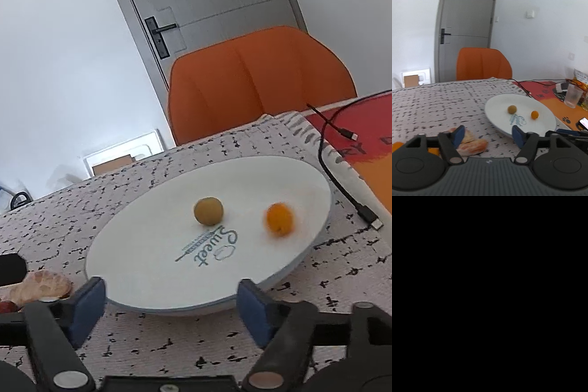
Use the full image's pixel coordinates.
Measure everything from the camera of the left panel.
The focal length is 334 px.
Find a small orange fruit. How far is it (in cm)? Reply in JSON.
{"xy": [279, 218], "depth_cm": 24.3}
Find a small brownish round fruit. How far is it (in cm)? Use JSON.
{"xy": [208, 211], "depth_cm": 30.0}
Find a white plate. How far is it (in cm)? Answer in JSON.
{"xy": [160, 276], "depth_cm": 26.8}
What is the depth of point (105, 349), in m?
0.219
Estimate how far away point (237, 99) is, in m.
0.788
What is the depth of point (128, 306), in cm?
19.4
